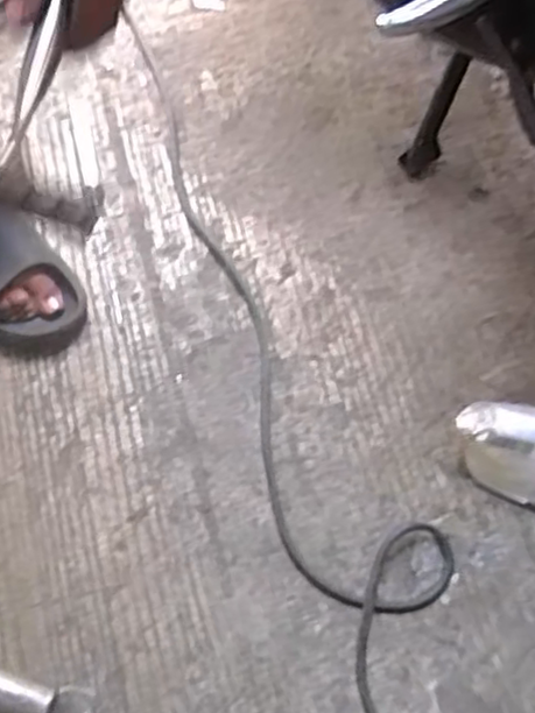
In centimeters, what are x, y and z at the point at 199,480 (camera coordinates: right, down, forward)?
(-7.1, 12.8, 79.9)

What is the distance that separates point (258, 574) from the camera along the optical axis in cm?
76.6

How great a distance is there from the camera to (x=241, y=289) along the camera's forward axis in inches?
34.97

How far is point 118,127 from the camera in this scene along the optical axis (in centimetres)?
97.2

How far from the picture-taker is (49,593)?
29.07 inches

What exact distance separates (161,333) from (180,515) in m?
0.20

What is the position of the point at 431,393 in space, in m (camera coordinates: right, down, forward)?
(0.169, 0.041, 0.858)

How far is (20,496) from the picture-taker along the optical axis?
0.78 metres

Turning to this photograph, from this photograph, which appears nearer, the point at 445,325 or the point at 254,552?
the point at 254,552

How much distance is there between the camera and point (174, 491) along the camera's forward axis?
792 mm

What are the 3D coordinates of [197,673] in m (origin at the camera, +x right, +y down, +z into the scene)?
(-0.066, 0.298, 0.718)

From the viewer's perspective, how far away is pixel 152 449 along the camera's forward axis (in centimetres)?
80.7

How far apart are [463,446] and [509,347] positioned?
0.13 meters

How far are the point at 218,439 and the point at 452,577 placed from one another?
266mm

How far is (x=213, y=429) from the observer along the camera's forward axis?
32.48 inches

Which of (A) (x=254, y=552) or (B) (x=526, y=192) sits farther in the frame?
(B) (x=526, y=192)

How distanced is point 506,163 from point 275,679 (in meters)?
0.65

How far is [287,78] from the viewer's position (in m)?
1.01

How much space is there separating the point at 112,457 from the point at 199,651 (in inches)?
8.33

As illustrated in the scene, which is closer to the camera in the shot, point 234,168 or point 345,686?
point 345,686

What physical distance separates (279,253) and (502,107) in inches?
13.49
